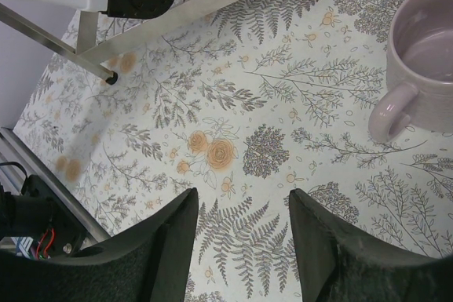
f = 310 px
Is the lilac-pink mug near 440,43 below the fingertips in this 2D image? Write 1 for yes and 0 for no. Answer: 0
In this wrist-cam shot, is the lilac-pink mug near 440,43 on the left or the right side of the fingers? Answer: Right
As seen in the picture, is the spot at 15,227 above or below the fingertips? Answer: Below
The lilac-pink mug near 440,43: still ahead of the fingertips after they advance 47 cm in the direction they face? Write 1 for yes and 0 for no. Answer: 0
